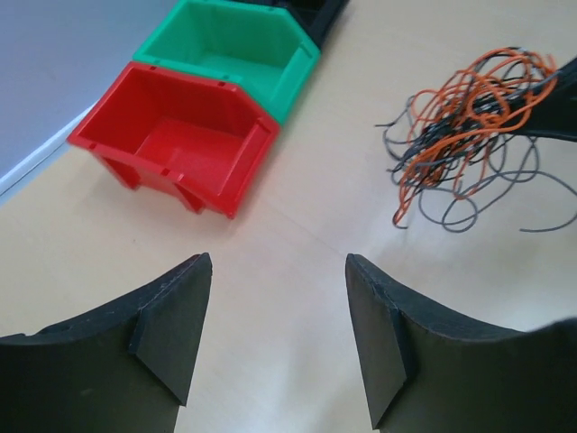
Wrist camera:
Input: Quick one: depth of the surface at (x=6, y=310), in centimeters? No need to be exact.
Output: 36 centimeters
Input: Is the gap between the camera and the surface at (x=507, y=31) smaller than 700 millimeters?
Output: Yes
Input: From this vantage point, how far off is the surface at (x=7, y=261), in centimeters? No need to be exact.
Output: 39 centimeters
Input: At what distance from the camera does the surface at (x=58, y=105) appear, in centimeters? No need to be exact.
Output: 45 centimeters
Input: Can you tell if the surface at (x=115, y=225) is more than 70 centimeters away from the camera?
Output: No
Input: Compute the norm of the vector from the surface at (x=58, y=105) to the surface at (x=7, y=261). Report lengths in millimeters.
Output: 205 millimeters
